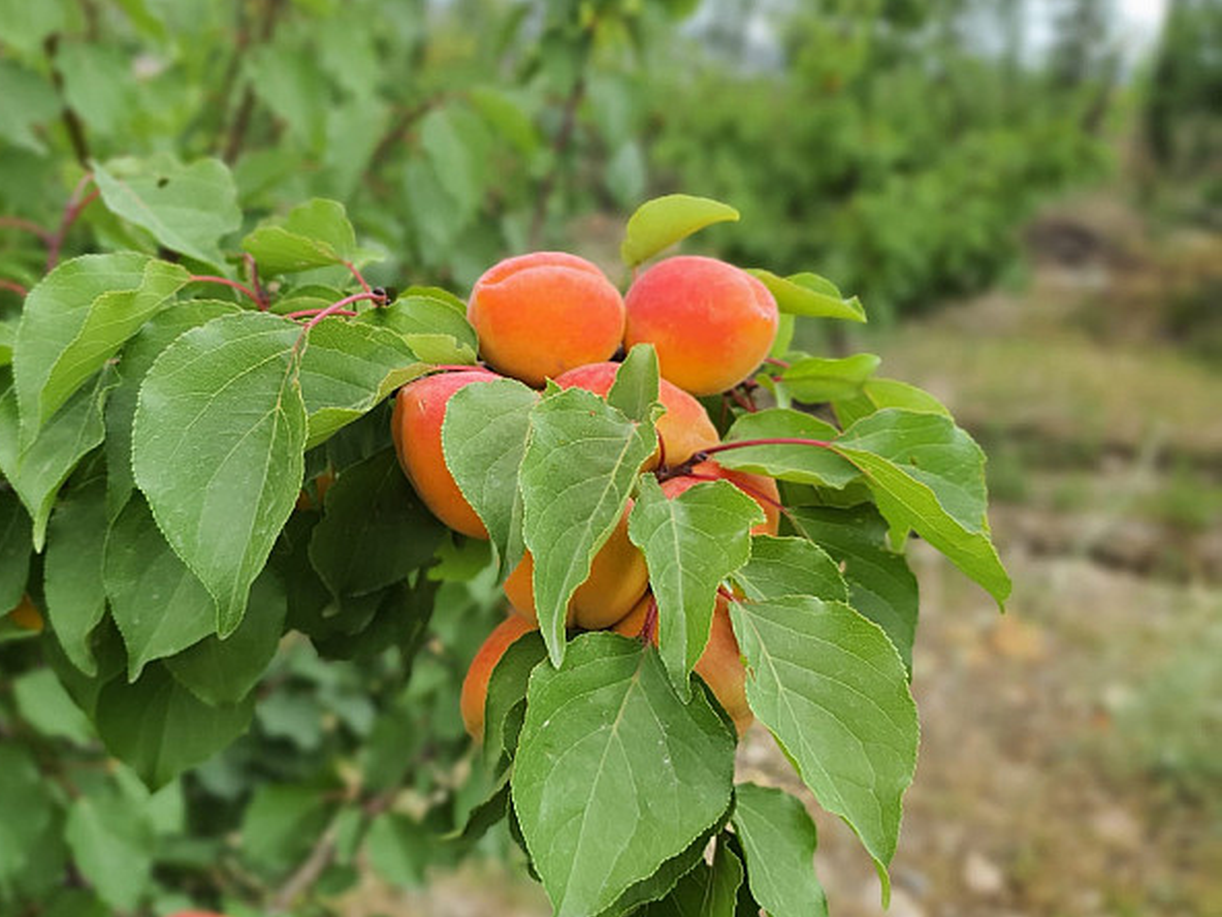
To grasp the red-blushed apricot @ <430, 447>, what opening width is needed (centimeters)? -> 4.3 centimeters
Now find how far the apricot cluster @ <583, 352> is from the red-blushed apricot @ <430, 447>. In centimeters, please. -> 6.1 centimeters
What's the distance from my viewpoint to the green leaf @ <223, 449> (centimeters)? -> 40.4 centimeters
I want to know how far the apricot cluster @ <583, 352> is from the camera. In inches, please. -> 18.2 inches
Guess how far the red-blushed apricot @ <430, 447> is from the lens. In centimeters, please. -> 43.0 centimeters
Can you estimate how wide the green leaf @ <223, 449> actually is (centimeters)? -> 4.4 centimeters
